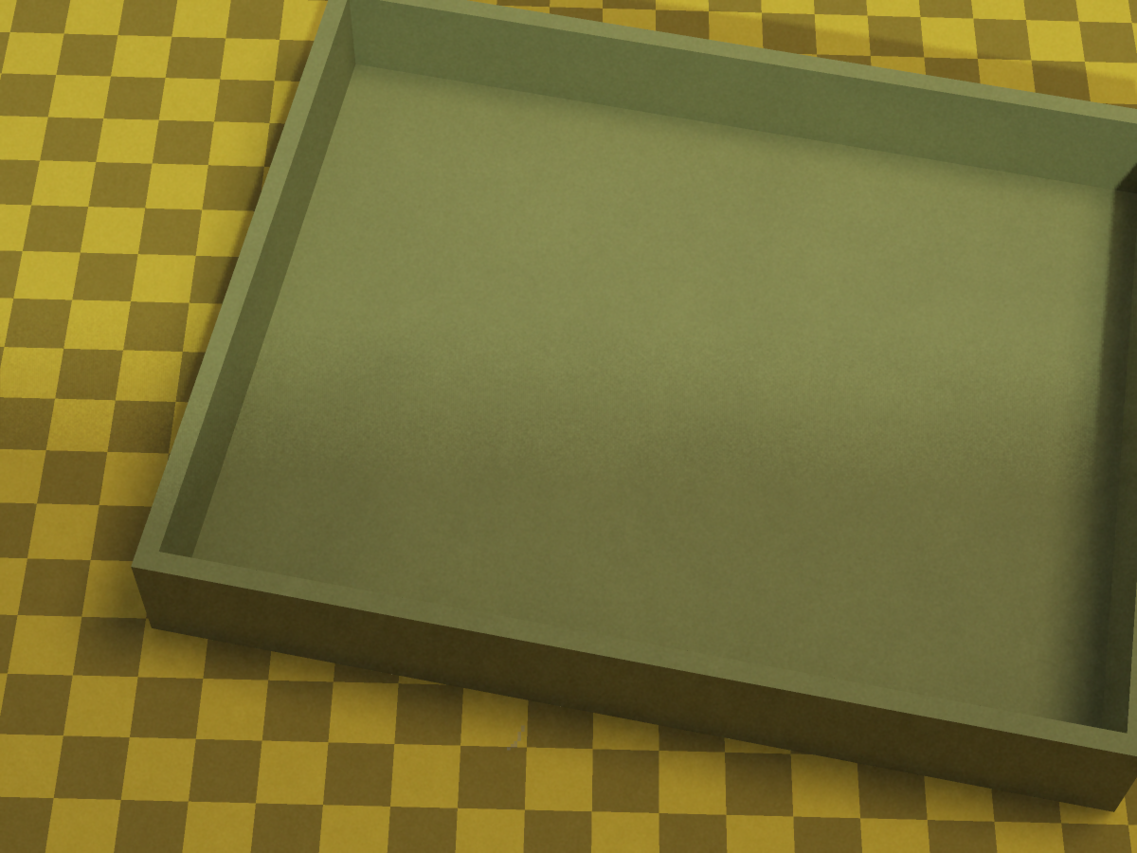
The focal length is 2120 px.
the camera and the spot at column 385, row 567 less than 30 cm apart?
No
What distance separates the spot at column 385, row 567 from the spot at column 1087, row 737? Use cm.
13.7 cm
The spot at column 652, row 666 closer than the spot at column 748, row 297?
Yes
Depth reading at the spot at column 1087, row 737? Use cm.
37.6 cm
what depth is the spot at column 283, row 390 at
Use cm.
43.7 cm
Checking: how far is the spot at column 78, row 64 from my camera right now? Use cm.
48.6 cm
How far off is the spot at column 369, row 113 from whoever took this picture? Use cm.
47.7 cm
